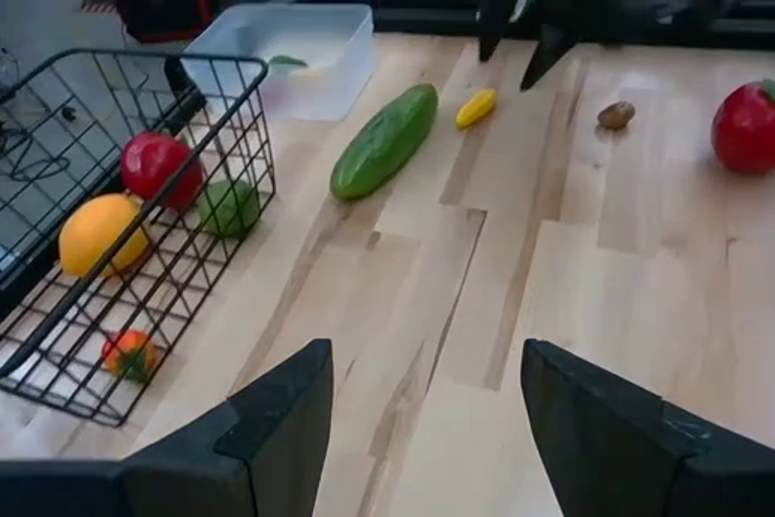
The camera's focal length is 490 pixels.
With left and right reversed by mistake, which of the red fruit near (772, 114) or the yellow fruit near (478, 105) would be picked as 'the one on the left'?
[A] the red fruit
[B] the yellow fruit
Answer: A
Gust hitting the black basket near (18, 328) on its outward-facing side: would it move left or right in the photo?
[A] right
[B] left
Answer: A
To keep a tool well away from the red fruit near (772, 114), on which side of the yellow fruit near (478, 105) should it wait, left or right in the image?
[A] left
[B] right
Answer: A
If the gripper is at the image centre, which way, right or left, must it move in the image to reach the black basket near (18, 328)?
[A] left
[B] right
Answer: A
